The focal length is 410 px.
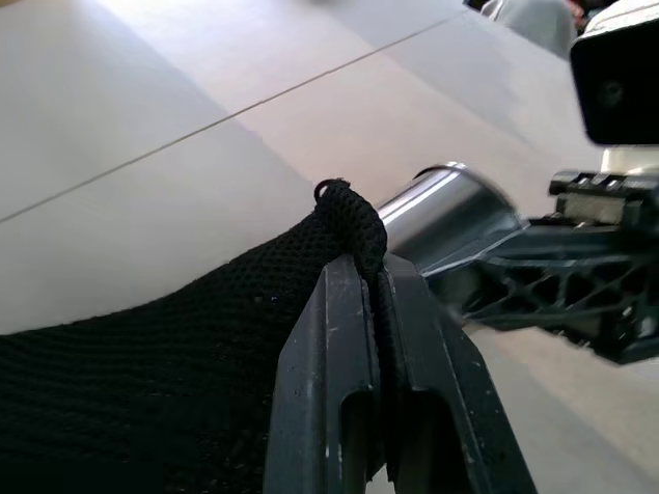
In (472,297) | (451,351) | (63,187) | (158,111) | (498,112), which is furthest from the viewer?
(498,112)

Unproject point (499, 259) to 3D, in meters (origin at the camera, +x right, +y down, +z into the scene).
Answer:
(0.043, 0.003, 0.104)

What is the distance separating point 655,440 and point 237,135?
11.38 inches

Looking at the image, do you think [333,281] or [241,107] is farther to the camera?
[241,107]

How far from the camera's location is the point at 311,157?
26.7 centimetres

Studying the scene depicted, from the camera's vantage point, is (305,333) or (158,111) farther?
(158,111)

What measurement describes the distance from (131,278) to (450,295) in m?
0.133

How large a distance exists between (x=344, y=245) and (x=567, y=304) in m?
0.065

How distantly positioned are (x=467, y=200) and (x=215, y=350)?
0.083m

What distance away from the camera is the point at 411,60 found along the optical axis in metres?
0.395

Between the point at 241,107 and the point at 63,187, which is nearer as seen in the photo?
the point at 63,187

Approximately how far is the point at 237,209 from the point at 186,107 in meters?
0.089

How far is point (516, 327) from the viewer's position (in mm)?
114

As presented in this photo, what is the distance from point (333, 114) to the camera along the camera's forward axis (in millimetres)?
303

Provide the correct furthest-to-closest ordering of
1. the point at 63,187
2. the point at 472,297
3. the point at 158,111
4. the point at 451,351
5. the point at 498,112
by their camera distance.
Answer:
the point at 498,112
the point at 158,111
the point at 63,187
the point at 472,297
the point at 451,351

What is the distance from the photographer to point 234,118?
26.6cm

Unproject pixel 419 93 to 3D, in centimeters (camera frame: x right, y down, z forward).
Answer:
(7.9, -13.5, 35.9)

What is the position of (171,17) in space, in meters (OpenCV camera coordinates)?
(-0.125, -0.182, 0.320)

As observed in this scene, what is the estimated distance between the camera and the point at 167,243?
192 millimetres

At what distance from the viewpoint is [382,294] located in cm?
7.3

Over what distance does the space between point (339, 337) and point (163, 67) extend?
0.914ft

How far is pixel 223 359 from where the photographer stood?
0.109m

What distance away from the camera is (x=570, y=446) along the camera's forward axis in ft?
0.632
